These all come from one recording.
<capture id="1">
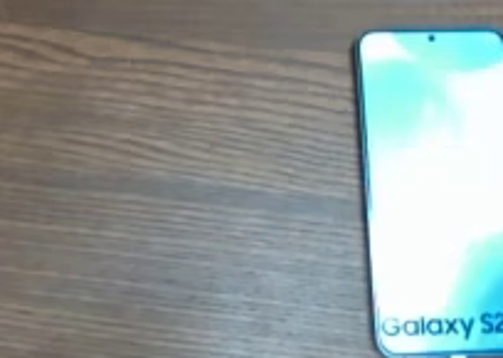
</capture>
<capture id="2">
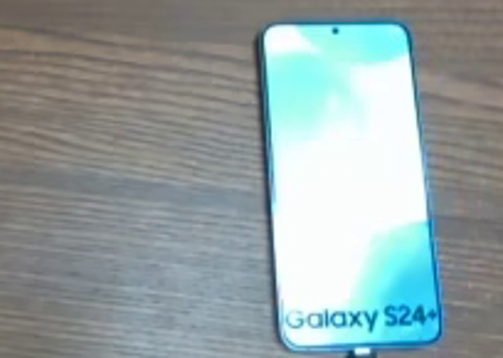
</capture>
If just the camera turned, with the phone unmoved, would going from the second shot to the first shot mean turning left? yes
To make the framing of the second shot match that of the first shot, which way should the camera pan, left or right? left
